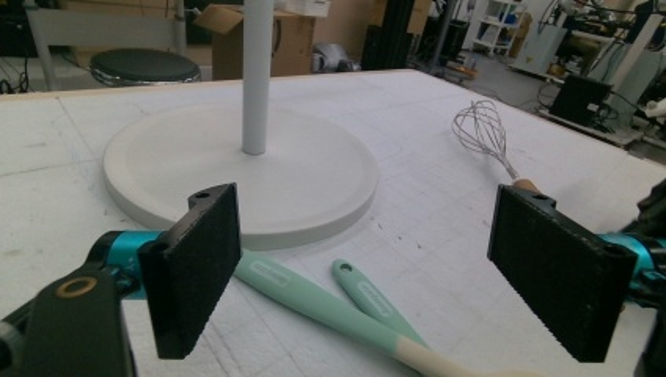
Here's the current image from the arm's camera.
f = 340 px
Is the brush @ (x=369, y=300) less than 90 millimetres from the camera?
No

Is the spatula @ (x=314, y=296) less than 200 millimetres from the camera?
Yes

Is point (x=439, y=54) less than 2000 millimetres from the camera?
No

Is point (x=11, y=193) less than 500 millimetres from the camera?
Yes

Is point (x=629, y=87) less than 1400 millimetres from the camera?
No

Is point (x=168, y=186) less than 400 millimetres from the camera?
Yes

